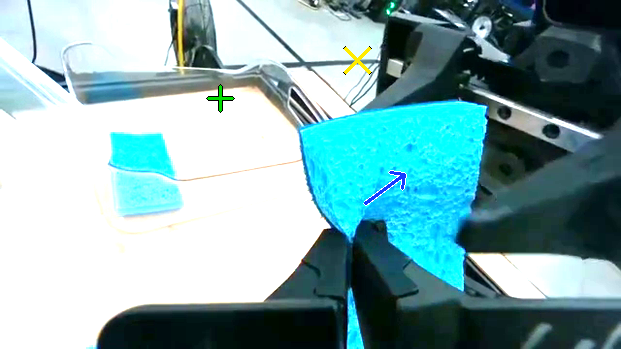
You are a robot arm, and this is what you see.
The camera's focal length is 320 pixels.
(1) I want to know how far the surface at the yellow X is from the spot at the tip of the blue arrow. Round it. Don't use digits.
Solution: three hundred fifty-three centimetres
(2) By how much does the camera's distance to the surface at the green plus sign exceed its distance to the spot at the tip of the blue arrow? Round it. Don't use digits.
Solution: forty-one centimetres
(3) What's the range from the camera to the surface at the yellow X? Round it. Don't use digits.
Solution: three hundred thirty-seven centimetres
